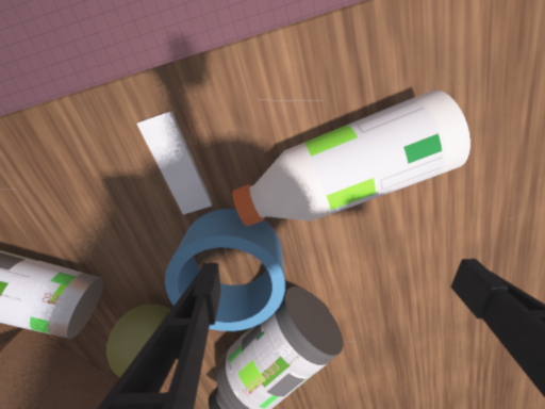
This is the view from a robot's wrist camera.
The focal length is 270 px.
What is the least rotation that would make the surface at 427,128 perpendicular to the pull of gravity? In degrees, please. roughly 29°
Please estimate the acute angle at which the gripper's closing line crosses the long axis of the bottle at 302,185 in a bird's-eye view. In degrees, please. roughly 22°
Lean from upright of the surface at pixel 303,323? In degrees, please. roughly 0°
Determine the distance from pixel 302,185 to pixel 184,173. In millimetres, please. roughly 104 mm
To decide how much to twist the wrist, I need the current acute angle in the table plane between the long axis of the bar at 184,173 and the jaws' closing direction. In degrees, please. roughly 72°
